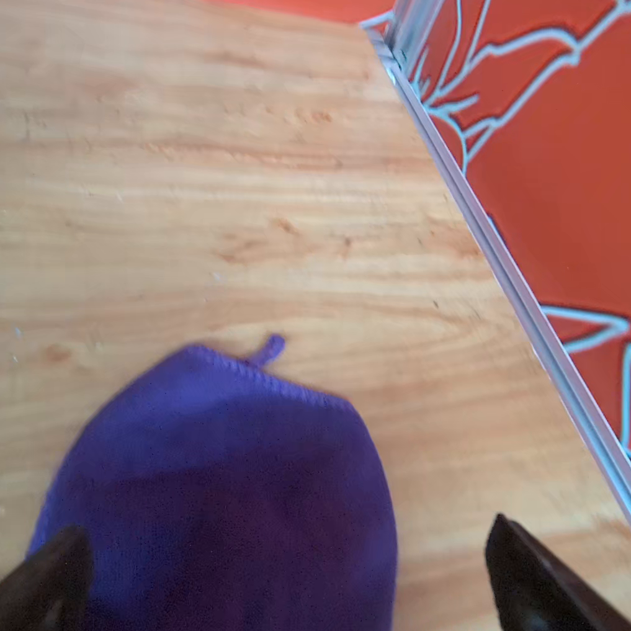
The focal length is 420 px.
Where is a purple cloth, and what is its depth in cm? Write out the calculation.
Position in the image: (224, 460)
Edges: (41, 512), (393, 512)
Span in the image = 393 − 41 = 352 px
Real span ≈ 13.7 cm
Distance from the camera = focal length × real span / span in the image = 420 × 13.7 / 352 = 16.3 cm
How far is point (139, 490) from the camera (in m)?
0.162
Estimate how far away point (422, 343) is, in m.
0.240
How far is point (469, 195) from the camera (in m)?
0.392
